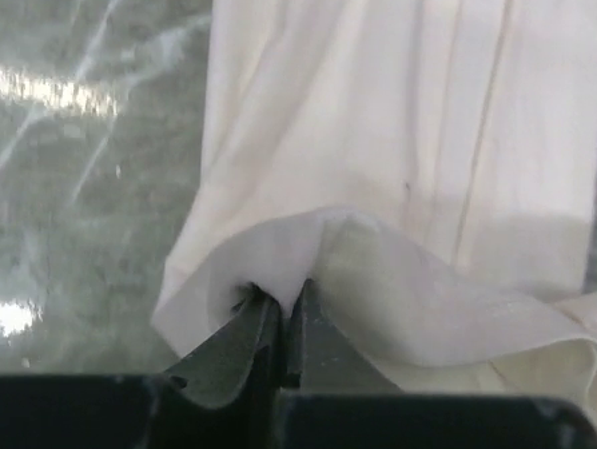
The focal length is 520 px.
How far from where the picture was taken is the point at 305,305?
0.118 m

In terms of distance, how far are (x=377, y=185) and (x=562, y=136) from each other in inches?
4.89

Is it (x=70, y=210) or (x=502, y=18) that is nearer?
(x=70, y=210)

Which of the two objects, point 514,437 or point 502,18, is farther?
point 502,18

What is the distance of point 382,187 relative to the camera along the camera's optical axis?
0.873 ft

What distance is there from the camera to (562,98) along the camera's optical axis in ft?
0.980

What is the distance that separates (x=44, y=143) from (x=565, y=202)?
0.910ft

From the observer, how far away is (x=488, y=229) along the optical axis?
288 mm

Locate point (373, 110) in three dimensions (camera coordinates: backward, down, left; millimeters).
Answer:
(-262, -57, -38)

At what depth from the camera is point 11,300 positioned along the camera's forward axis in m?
0.217

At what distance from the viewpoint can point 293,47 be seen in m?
0.247

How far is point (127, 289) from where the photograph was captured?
0.759ft

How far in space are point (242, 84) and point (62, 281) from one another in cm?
11.7

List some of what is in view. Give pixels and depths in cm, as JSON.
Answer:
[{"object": "fabric", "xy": [289, 257], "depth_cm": 14.9}, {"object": "cloth", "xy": [422, 103], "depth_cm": 27.0}]

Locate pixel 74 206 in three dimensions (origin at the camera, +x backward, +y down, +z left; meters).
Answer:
(-0.222, -0.008, 0.094)

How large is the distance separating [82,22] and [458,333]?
203mm

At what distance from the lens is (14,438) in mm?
32
